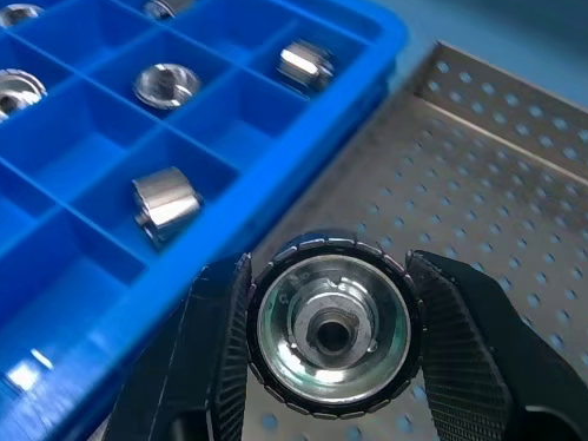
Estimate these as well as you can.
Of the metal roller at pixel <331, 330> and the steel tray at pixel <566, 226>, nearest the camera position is the metal roller.
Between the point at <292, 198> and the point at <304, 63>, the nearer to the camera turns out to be the point at <292, 198>.
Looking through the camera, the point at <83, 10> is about 25.5 centimeters away.
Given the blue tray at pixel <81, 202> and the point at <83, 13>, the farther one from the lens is the point at <83, 13>.
